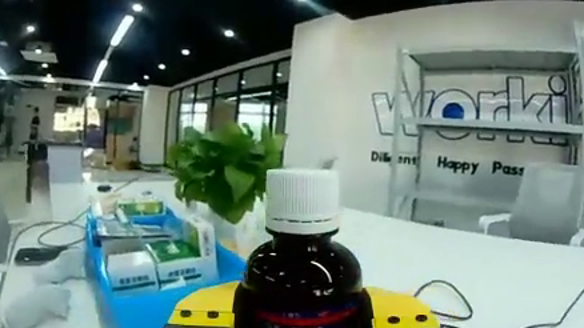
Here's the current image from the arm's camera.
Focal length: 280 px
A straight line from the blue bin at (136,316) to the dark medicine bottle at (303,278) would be 31.6 cm long.
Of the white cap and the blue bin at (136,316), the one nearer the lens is the white cap.
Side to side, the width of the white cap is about 2.5 cm.
